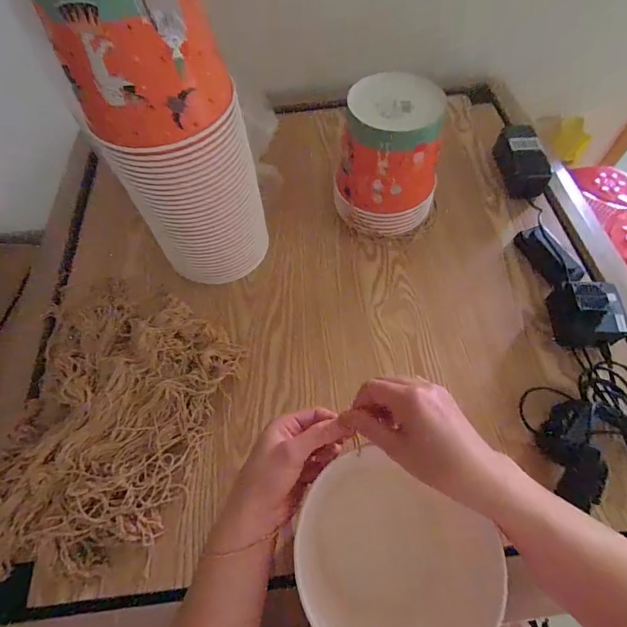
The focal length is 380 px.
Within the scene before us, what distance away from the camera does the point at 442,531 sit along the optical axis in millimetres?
401

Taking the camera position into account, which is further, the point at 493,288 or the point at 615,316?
the point at 493,288

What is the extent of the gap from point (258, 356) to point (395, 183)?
12.34 inches

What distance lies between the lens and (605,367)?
0.473 m

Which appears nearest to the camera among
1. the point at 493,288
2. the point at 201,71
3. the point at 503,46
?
the point at 201,71

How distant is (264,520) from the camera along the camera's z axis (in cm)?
31.4

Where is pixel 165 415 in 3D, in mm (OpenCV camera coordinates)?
(-176, 121, 457)

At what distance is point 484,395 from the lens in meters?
0.500

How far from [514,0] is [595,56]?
0.985 feet

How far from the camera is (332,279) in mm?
598

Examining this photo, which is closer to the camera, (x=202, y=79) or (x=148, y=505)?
(x=202, y=79)

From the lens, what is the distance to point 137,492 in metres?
0.430

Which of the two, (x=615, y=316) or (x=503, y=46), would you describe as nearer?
(x=615, y=316)

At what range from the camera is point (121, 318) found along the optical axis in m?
0.538

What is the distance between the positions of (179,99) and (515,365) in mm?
506

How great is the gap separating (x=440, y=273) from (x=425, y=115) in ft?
0.732

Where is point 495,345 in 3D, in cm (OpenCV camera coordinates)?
(25.2, 4.4, 53.1)

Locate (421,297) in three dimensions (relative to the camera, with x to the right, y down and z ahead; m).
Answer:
(0.162, -0.023, 0.573)

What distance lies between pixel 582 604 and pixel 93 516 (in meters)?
0.451

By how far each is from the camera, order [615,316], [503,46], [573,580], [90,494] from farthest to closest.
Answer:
[503,46] → [615,316] → [90,494] → [573,580]

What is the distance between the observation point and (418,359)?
1.710ft

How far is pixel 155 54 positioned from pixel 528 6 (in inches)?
53.27

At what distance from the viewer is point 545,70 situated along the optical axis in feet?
4.032
